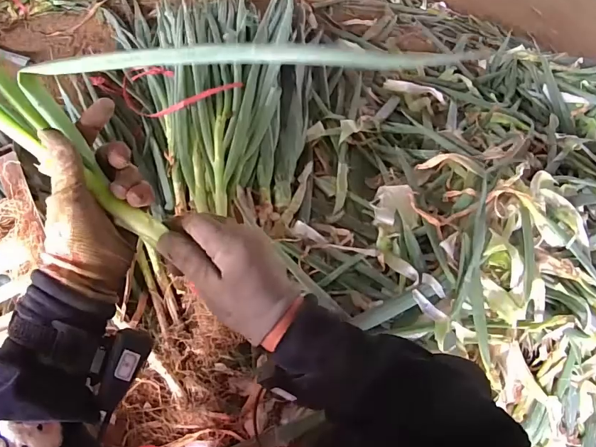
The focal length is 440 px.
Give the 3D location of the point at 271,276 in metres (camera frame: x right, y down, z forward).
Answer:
(-0.021, 0.041, 0.343)

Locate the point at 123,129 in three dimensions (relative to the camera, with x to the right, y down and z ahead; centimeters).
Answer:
(-42.4, -23.7, 99.7)

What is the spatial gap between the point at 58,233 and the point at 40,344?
0.086 meters

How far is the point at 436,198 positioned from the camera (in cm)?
98.0

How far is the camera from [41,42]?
1.177 m

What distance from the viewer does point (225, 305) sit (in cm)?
33.9

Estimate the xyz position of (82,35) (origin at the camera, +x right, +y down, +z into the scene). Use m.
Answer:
(-0.682, -0.640, 1.223)

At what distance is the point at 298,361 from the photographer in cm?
34.2

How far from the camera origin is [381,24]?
61.17 inches

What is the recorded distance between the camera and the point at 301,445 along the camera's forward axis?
28.31 inches

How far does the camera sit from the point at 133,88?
1.081m

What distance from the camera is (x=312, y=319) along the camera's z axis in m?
0.339

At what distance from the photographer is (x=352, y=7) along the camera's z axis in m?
1.597
